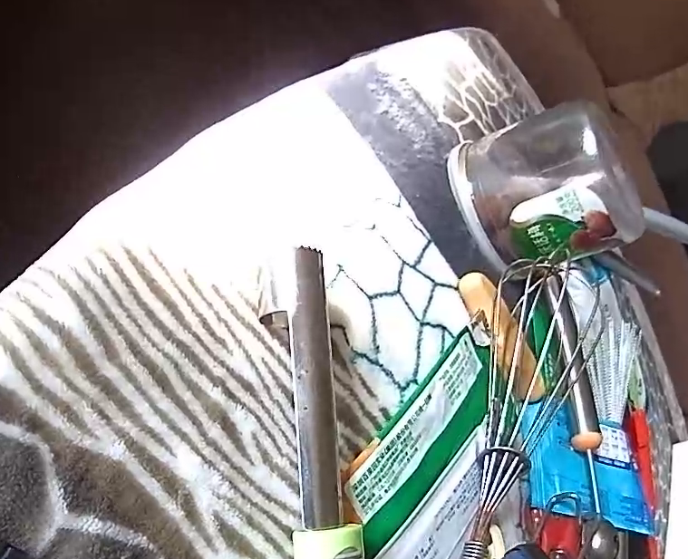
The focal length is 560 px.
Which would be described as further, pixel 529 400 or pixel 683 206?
pixel 683 206

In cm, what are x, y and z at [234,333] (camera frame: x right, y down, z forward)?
(-3.1, 1.5, 15.7)

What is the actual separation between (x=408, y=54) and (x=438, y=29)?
0.730m

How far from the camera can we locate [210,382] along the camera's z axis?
145mm

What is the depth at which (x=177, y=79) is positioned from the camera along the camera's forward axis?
2.623 ft

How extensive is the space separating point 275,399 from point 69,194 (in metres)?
0.583

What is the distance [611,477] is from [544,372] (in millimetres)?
72

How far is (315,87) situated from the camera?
0.241 m

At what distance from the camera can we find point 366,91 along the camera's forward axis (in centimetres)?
27.2

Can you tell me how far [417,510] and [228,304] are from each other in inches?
3.58

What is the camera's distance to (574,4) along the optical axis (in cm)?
128.2

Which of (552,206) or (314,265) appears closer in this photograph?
(314,265)

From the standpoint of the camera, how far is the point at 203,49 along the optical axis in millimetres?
862

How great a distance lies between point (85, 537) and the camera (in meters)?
0.103

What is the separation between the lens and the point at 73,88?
26.43 inches

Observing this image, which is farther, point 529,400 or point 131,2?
point 131,2

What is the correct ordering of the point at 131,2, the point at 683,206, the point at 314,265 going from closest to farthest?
the point at 314,265 → the point at 131,2 → the point at 683,206

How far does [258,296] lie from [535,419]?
17.3cm

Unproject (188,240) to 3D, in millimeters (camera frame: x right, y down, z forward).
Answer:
(-44, -12, 157)

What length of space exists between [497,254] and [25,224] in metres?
0.533

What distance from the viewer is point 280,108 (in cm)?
21.5

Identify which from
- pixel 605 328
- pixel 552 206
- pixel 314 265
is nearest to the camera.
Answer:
pixel 314 265

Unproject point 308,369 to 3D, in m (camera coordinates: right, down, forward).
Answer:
(-0.010, 0.025, 0.155)
